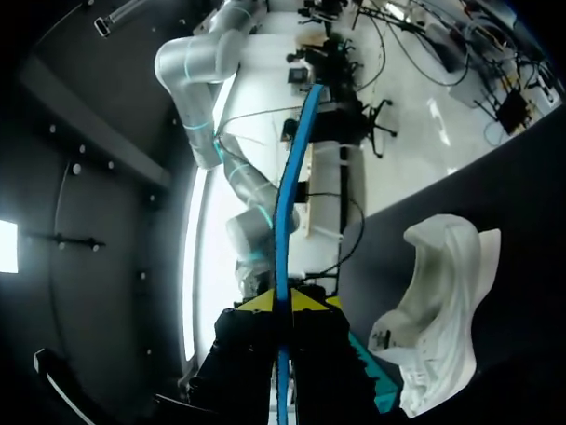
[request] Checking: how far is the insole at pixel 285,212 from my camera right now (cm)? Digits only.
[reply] 9.8
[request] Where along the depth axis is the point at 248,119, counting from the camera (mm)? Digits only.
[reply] 3556
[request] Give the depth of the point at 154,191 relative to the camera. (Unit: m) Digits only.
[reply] 2.814
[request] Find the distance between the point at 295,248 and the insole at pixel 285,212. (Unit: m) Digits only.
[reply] 3.058
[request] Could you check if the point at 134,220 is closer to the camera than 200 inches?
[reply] Yes.
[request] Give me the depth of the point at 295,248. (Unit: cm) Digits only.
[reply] 309.6
